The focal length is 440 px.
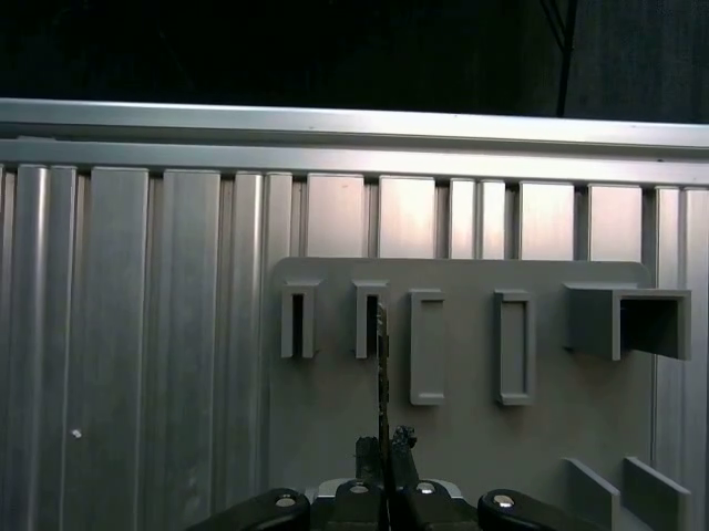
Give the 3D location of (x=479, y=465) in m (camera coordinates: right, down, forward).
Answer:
(0.069, 0.106, 0.237)

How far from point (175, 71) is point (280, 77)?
259 millimetres

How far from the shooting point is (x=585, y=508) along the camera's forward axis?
0.220 m

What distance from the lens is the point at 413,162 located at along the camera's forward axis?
24.6 cm

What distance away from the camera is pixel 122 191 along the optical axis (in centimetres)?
24.0

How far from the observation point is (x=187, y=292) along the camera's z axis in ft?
0.788

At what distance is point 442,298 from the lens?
0.746 feet

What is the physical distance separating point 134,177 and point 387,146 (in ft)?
0.464

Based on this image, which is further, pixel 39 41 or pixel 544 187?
pixel 39 41

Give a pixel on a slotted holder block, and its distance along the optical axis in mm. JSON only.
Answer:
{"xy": [368, 321], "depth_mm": 226}

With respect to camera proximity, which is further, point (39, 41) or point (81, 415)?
point (39, 41)

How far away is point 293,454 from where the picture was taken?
0.771 ft

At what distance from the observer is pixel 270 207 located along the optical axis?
0.798 feet

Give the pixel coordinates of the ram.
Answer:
(382, 366)

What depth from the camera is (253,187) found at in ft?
0.798

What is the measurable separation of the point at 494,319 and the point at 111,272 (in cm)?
21.1

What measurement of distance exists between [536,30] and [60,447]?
129.6cm

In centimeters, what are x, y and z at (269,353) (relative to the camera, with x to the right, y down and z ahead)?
(-4.5, 4.5, 23.9)
